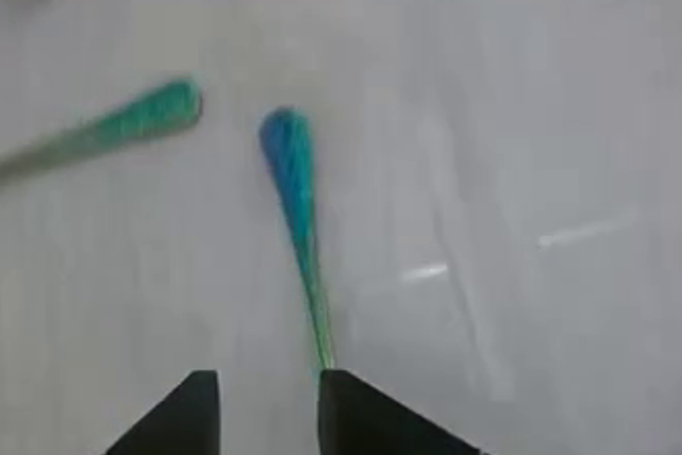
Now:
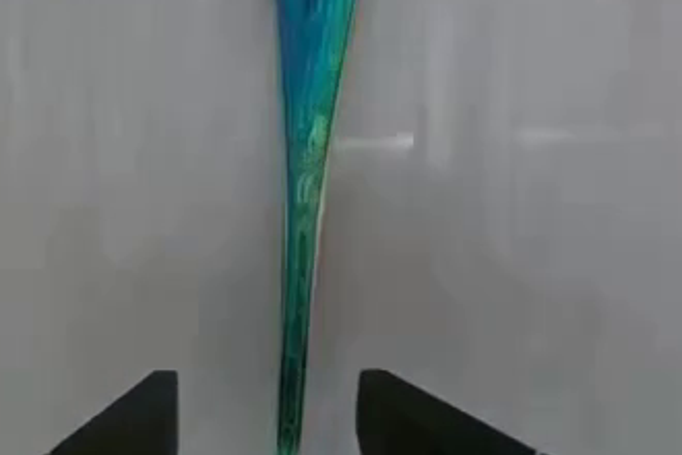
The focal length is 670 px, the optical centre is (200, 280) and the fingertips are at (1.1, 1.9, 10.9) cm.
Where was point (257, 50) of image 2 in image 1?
[264, 207]
